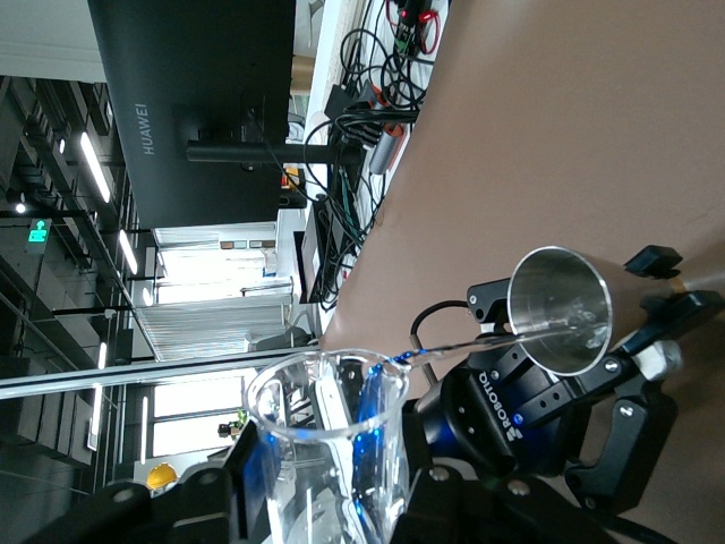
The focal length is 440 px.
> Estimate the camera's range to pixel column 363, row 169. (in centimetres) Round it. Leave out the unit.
87
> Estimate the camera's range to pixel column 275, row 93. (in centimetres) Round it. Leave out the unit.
83
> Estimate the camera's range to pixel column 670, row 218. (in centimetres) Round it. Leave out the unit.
26
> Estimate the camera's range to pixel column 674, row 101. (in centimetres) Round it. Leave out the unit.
26
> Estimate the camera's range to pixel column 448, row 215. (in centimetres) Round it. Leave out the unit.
53
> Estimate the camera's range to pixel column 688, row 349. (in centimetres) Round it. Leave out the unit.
26
